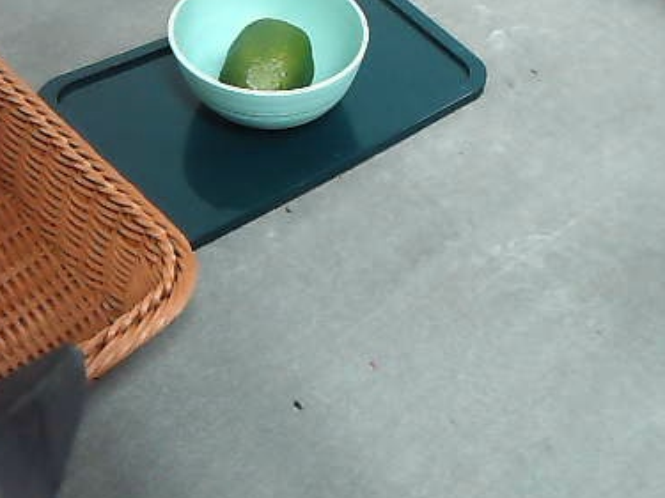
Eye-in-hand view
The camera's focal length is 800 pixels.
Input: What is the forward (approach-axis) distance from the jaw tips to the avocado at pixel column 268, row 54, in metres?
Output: approx. 0.392 m
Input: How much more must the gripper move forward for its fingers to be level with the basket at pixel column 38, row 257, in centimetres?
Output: approx. 28.0 cm
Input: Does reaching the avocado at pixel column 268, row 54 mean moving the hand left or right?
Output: left
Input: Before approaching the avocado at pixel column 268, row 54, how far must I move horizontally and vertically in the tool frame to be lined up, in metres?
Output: 0.074 m left / 0.038 m down
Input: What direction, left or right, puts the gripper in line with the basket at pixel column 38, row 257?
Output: left
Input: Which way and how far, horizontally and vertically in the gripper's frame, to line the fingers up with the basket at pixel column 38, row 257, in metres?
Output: 0.185 m left / 0.123 m down
